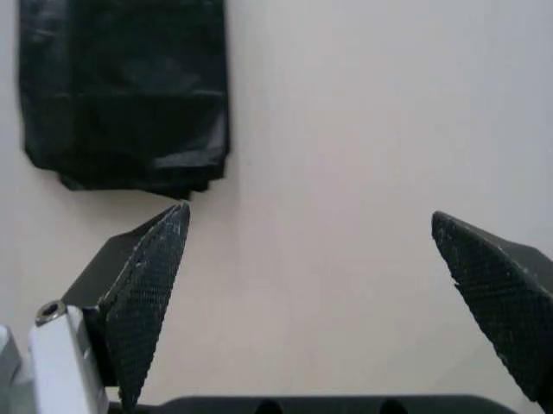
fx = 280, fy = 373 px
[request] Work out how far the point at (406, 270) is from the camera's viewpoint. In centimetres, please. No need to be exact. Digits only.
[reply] 50
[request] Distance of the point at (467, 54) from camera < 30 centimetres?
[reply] no
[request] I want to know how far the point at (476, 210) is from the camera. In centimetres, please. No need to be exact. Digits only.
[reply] 48
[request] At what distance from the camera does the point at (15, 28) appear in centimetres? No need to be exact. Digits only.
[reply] 45
